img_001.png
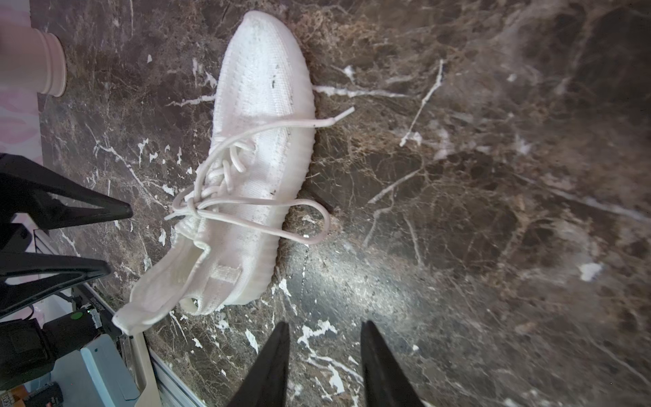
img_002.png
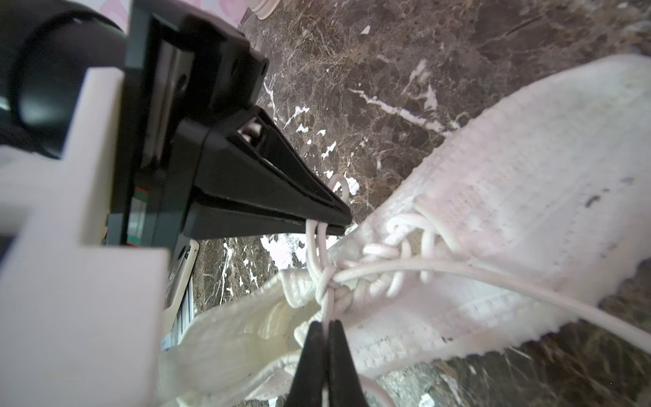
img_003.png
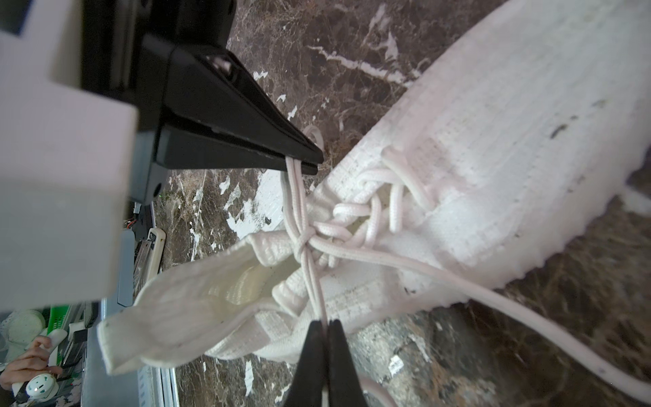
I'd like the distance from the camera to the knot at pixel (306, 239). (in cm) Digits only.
10.6
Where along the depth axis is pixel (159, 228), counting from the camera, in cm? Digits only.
38.4
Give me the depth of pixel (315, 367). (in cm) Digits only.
6.9
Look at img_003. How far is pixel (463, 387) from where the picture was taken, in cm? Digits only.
11.0
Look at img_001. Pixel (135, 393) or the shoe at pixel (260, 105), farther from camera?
pixel (135, 393)
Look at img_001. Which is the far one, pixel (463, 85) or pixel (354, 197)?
pixel (354, 197)
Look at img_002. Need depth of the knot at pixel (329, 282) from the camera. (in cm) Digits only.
11.0
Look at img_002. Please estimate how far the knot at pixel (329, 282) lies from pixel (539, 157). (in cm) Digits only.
10.8
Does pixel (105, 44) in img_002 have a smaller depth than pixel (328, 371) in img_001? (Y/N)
Y
